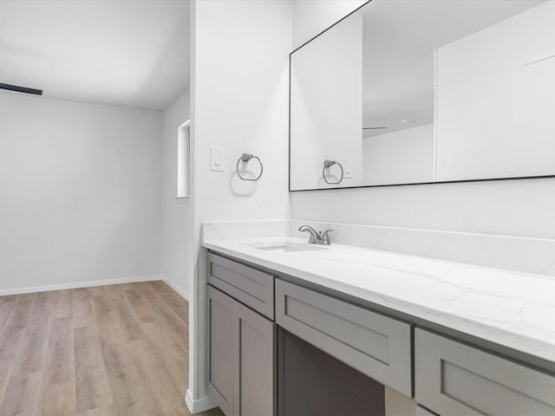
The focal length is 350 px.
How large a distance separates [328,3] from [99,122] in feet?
12.4

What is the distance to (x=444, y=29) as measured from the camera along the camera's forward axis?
4.33ft

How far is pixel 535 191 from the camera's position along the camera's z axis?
107 cm

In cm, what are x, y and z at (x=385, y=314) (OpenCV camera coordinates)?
(25, 25, 82)

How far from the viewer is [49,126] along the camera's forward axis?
4367 mm

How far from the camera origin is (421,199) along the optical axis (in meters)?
1.41

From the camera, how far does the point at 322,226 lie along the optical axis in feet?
6.17

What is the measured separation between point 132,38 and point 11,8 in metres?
0.78

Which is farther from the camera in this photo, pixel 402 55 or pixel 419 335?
pixel 402 55

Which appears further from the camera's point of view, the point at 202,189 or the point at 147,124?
the point at 147,124

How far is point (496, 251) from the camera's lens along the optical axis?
1.13 meters

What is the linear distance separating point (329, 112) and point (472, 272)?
1149 millimetres

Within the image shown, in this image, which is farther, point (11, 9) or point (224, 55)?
point (11, 9)

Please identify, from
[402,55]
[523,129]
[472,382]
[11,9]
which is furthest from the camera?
[11,9]

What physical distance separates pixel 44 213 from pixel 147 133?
163 cm

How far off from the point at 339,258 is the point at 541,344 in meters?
0.79

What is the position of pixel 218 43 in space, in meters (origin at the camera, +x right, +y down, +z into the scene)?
(-0.32, -0.88, 1.90)

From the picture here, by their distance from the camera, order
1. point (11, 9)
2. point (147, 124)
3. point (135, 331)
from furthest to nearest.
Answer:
point (147, 124) > point (135, 331) > point (11, 9)

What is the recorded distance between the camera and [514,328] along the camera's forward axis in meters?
0.57

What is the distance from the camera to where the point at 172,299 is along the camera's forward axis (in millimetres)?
4008

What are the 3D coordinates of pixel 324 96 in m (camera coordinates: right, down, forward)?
(0.26, -0.61, 1.93)

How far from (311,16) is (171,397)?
2.29 meters

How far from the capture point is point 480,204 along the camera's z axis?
1.21m
